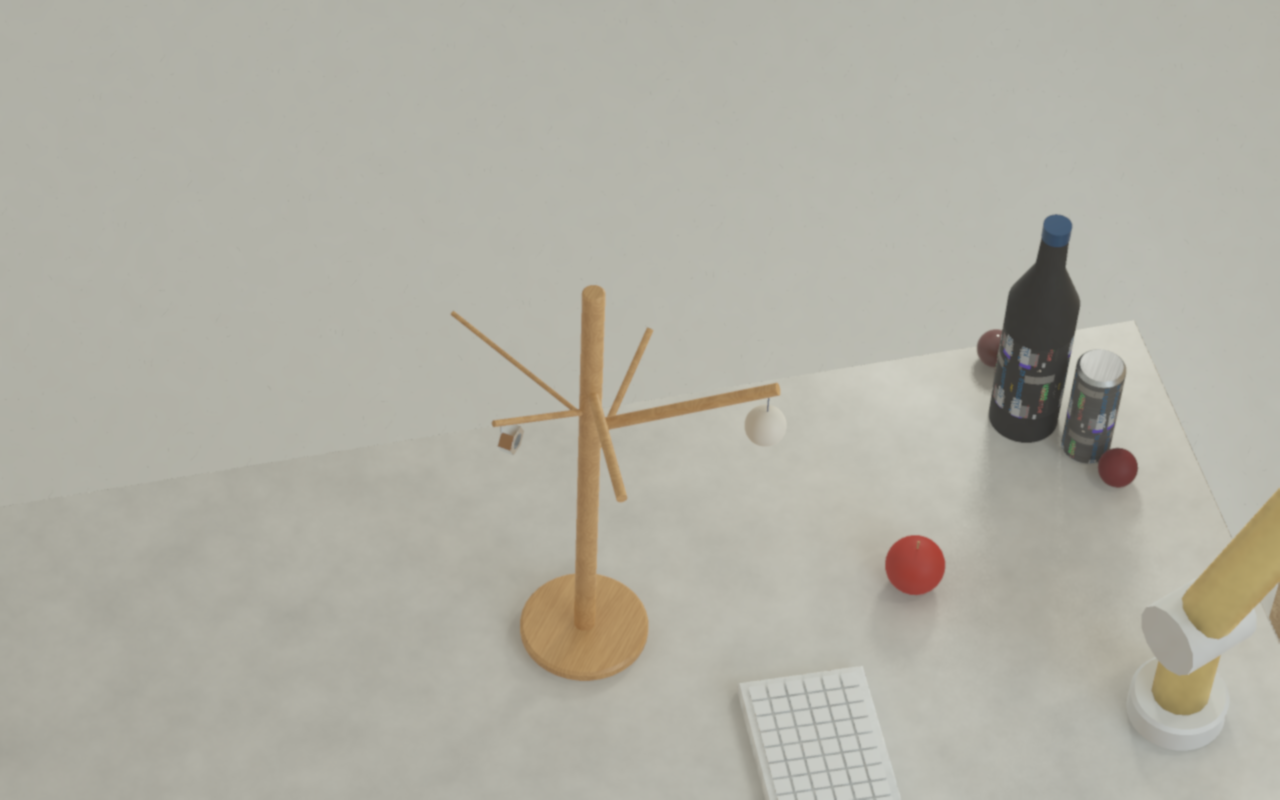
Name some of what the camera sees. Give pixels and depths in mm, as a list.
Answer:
- bottle [1036,341]: 3471 mm
- can [1093,405]: 3501 mm

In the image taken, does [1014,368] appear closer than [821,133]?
Yes

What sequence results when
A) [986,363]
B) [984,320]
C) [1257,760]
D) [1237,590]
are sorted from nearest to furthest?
[1237,590] → [1257,760] → [986,363] → [984,320]

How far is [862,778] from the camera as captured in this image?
3.29 meters

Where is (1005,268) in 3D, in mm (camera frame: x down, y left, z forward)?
(-183, -509, 4646)

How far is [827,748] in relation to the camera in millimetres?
3309

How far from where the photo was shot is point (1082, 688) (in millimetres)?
3386

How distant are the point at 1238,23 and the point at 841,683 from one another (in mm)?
1954

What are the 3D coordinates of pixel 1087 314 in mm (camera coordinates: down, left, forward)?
(-118, -616, 4594)

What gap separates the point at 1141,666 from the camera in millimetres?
3366

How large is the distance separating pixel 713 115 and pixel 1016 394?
1.38m

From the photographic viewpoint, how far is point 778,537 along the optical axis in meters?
3.50

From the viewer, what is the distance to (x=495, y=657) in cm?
339.0

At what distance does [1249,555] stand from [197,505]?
1114 mm

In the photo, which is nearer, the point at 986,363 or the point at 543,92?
the point at 986,363

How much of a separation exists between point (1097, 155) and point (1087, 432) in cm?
133.0

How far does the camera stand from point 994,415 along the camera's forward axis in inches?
141.51

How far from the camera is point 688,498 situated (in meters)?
3.53
